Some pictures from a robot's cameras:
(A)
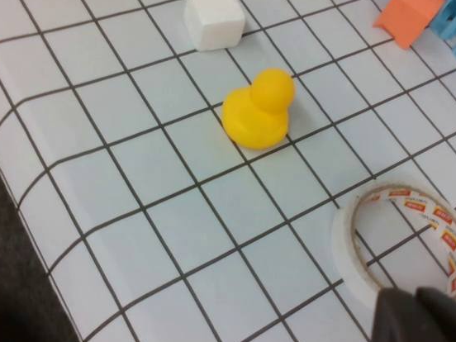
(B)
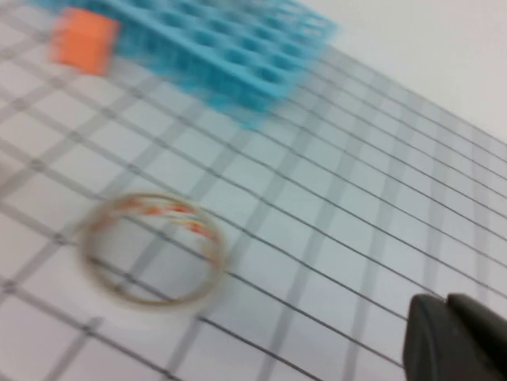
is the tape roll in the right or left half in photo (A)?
right
